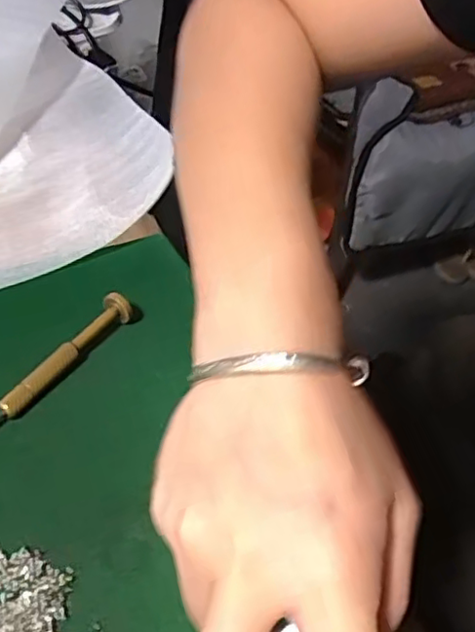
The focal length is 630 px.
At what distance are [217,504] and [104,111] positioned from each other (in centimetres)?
27.3

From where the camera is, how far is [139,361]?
0.963 ft

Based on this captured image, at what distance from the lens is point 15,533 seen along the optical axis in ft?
0.76

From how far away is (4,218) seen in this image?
1.104ft

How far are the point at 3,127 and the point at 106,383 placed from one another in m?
0.18

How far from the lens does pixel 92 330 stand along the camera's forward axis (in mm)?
288

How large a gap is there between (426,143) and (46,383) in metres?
1.01

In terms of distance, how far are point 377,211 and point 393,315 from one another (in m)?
0.41

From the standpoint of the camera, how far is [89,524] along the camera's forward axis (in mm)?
238

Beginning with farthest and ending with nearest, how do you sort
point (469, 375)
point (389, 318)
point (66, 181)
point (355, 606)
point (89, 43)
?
point (389, 318) → point (89, 43) → point (469, 375) → point (66, 181) → point (355, 606)

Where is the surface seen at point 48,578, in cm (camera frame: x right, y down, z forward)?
(-6.6, 9.1, 22.2)

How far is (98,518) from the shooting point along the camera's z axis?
240 mm

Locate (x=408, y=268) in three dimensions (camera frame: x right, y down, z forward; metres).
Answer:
(0.403, -0.116, 1.530)

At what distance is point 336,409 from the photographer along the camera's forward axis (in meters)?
0.19

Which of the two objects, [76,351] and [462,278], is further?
[462,278]

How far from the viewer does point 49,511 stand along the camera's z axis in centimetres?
23.8

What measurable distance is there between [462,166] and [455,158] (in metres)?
0.03

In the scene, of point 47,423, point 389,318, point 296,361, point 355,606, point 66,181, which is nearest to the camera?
point 355,606

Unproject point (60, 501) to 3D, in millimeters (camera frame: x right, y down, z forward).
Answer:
(-67, 71, 242)

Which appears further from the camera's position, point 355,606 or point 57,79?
point 57,79

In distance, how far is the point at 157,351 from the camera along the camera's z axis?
0.30 meters

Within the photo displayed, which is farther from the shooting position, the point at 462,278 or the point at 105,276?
the point at 462,278

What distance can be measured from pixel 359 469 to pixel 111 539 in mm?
102
